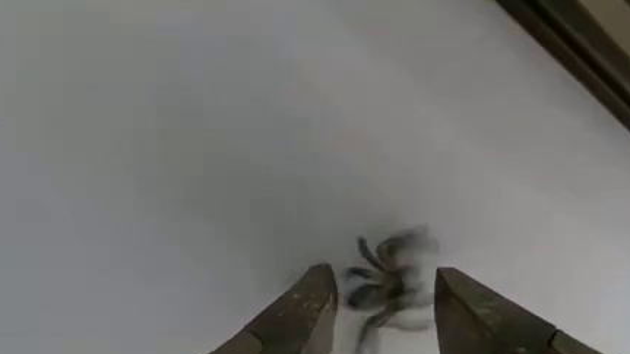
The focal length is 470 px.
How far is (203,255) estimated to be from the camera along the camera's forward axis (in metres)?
0.093

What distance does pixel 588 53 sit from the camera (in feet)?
0.348

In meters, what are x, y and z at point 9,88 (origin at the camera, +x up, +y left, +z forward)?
(0.015, 0.054, 0.085)

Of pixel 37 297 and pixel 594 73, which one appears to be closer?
pixel 37 297

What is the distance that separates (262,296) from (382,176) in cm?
3.7

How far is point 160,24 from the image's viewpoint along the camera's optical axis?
3.52 inches

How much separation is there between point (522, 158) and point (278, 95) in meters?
0.060

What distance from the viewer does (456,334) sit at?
0.084 m

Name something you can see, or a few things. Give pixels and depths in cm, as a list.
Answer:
- black spider [385, 283]: 10.8 cm

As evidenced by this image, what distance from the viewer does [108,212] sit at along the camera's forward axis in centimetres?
8.7

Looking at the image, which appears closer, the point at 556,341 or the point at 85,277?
the point at 556,341

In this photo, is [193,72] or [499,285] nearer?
[193,72]

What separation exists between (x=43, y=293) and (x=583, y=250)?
126 millimetres

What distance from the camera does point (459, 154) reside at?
108 millimetres

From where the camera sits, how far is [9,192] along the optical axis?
85mm

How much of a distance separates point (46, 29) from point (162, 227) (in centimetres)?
4.0

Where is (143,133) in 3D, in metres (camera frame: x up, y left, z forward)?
(0.008, 0.033, 0.091)

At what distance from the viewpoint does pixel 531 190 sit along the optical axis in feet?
0.376
